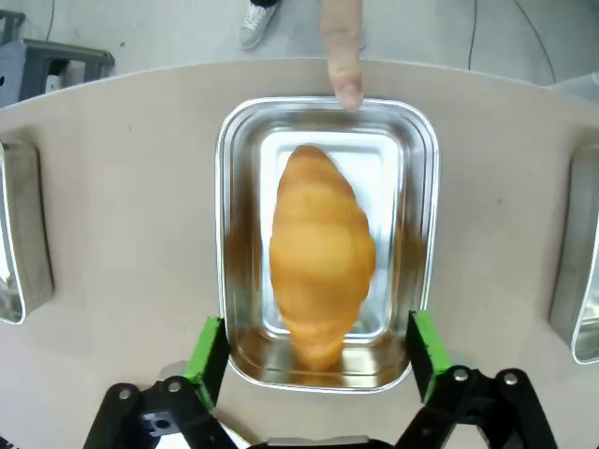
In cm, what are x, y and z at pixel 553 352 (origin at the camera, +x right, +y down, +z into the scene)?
(24.8, 11.8, 24.9)

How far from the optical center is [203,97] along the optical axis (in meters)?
0.234

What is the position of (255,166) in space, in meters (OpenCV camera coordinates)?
(-0.032, -0.046, 0.234)

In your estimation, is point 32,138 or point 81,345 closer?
point 32,138

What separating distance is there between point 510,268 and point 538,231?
0.040 meters

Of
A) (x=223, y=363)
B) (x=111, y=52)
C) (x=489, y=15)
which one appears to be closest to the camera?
(x=223, y=363)

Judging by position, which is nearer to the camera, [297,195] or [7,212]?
[297,195]

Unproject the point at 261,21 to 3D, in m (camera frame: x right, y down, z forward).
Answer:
(-0.127, -0.697, 0.963)

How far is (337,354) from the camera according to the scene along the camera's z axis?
0.726ft

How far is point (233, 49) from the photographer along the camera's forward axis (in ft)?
3.533

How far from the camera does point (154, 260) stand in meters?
0.266

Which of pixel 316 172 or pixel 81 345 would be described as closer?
pixel 316 172

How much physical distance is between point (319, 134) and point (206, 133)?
85 millimetres

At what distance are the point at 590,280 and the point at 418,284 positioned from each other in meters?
0.140

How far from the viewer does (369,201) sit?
9.31 inches

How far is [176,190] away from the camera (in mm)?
251

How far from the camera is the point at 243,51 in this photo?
1.066 meters

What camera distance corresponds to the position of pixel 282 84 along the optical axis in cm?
22.7

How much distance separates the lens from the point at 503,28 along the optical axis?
93.1 centimetres

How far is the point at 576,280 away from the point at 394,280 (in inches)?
6.01

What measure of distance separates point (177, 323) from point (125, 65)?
4.224 feet

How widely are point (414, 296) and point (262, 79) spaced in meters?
0.184

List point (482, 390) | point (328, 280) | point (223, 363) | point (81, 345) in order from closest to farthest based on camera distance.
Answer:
point (482, 390) → point (223, 363) → point (328, 280) → point (81, 345)
